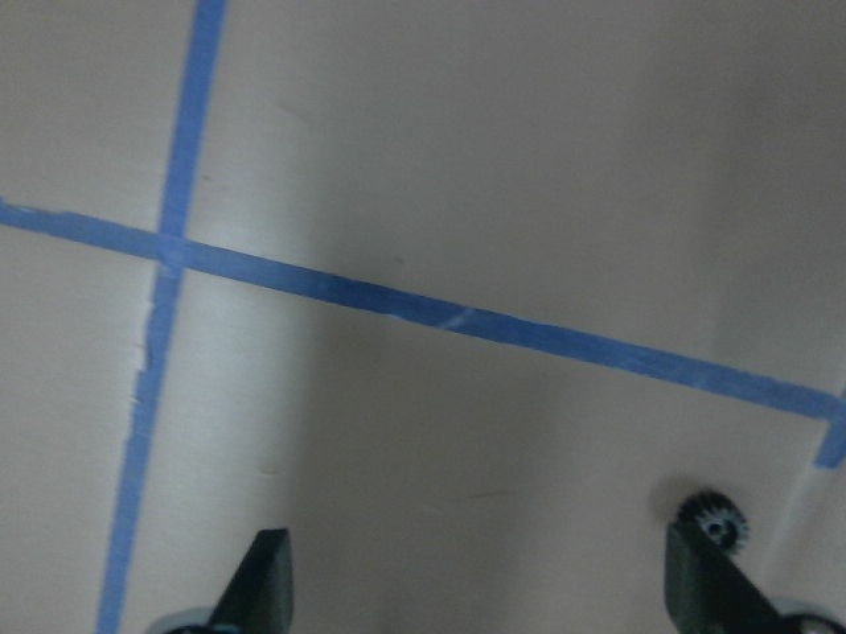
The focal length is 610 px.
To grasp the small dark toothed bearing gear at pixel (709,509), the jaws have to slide right.
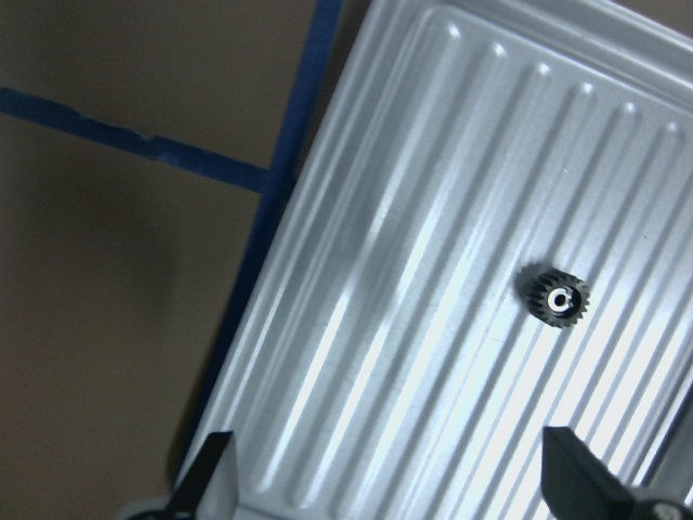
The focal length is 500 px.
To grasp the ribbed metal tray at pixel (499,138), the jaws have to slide right.
